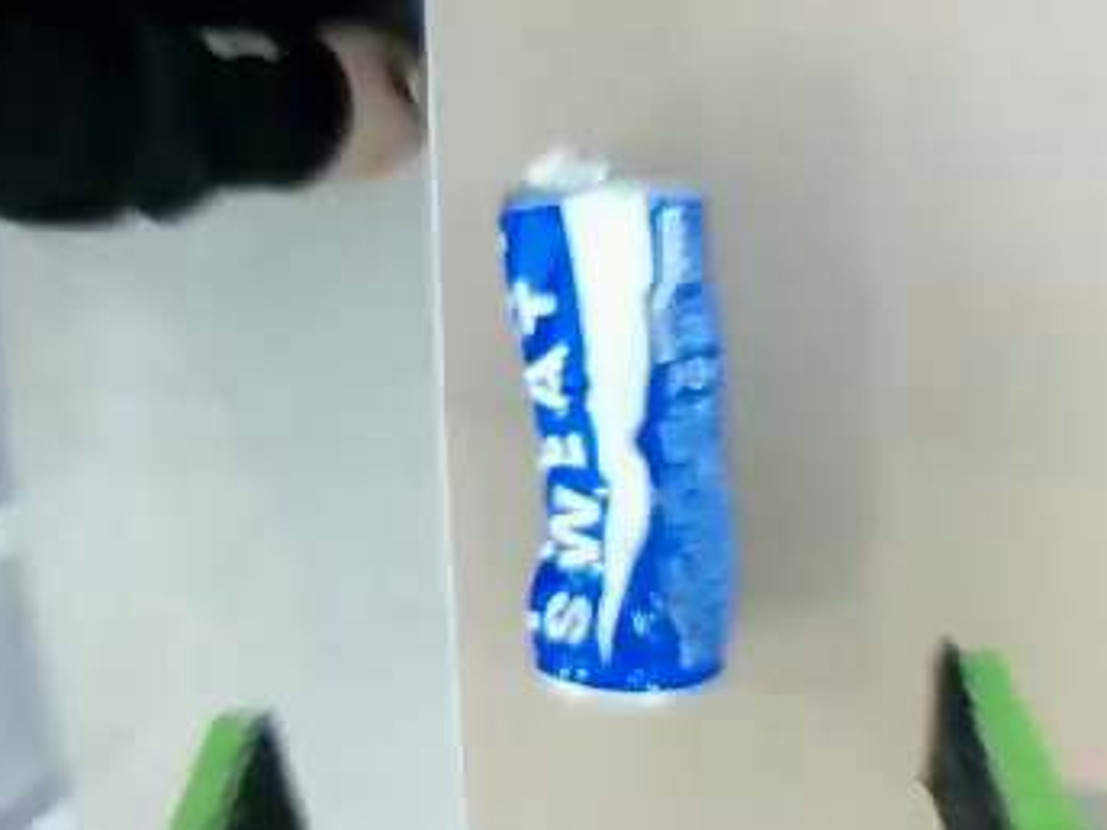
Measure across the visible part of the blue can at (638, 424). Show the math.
Physical size ≈ 4.4 cm
Edge pixels: (538, 432), (721, 419)
Apparent size = sqrt((721 - 538)^2 + (432 - 419)^2) = 183 px
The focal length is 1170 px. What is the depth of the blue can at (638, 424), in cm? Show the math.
Distance from the camera = focal length * physical size / apparent size = 1170 * 4.4 / 183 = 28.1 cm
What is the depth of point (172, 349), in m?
1.43
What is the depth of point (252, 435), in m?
1.41
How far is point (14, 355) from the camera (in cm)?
152.7
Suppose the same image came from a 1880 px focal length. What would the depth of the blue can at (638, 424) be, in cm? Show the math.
Distance from the camera = focal length * physical size / apparent size = 1880 * 4.4 / 183 = 45.2 cm
